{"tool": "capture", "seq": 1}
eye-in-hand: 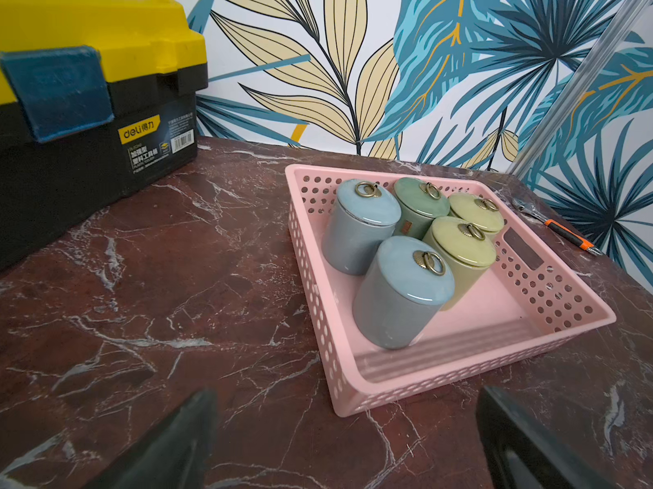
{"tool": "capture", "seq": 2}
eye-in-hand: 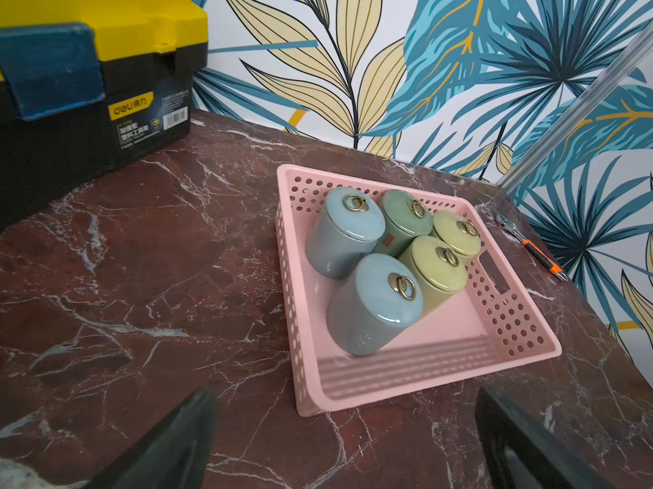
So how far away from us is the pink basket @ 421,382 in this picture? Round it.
0.23 m
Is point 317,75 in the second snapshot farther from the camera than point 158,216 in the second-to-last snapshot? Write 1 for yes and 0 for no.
1
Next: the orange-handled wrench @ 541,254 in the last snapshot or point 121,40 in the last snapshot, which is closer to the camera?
Point 121,40 in the last snapshot
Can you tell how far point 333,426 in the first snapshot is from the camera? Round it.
0.23 m
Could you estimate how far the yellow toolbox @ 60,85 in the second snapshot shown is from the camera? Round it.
0.23 m
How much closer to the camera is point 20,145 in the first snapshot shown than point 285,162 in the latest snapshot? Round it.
0.26 m
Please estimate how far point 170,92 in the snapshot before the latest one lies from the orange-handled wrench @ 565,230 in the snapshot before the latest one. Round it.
0.77 m
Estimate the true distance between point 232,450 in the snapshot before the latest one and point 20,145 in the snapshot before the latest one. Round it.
0.26 m
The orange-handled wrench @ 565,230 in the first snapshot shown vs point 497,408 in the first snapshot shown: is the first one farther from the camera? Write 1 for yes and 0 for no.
1
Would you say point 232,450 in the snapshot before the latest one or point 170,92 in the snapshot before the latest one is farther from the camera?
Point 170,92 in the snapshot before the latest one
